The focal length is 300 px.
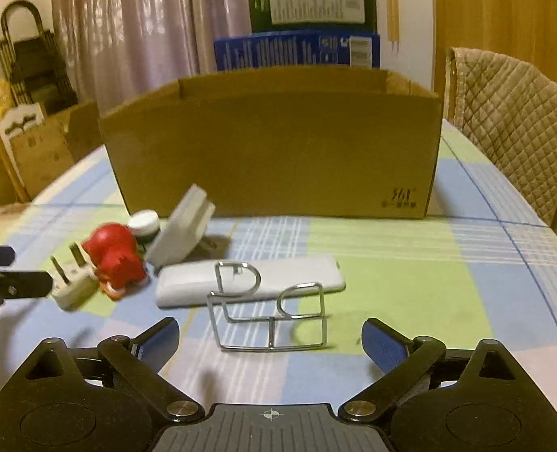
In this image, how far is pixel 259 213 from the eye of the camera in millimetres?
309

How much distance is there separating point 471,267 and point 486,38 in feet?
2.125

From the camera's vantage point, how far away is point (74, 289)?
21.1 cm

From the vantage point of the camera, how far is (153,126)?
26.1 centimetres

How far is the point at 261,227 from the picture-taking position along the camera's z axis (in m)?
0.298

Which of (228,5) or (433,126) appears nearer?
(433,126)

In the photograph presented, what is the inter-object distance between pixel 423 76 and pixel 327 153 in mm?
609

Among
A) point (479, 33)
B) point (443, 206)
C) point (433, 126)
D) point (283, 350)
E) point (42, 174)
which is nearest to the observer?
point (283, 350)

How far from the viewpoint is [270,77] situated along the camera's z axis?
414mm

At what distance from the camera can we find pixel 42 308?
8.33 inches

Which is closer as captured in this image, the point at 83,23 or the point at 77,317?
the point at 77,317

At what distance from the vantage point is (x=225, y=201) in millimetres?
305

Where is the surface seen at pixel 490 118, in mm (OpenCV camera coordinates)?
(490, -258, 541)

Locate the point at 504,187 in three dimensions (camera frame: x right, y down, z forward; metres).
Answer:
(0.326, -0.062, 0.346)

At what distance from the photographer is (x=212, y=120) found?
0.832 ft

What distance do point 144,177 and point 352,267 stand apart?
227 millimetres

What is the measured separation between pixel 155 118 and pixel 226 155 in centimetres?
7.8

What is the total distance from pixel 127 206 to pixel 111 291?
135mm

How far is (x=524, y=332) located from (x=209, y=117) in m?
0.316

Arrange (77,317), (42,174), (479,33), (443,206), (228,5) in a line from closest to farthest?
(77,317) → (443,206) → (479,33) → (42,174) → (228,5)

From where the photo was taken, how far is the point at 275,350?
18.0cm

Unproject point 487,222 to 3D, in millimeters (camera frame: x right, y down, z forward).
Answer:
(234, -8, 280)

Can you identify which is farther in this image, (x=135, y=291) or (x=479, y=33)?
(x=479, y=33)
